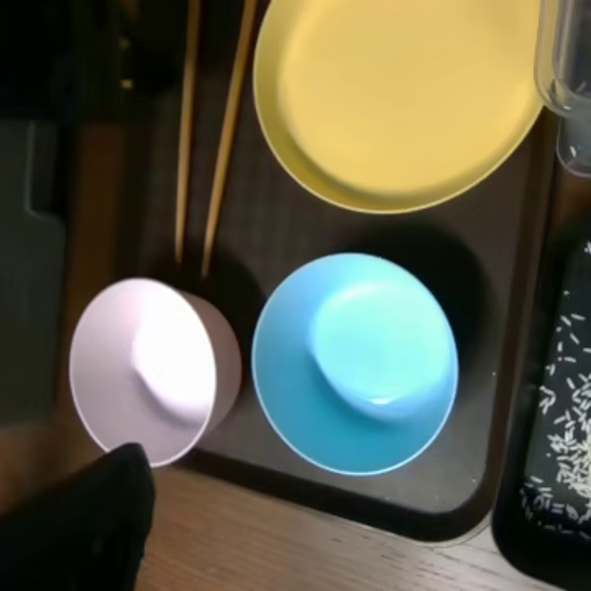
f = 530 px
In the photo, the yellow plate at 398,99 is found to the right of the gripper.
The black tray at 467,245 is at a depth of 31.1 cm.
With respect to the fingers, the black tray at 467,245 is located on the right.
From the wrist cam's viewpoint, getting the tool on the yellow plate at 398,99 means going up.
Depth-wise, along the approach, the yellow plate at 398,99 lies in front of the fingers by 27.3 cm.
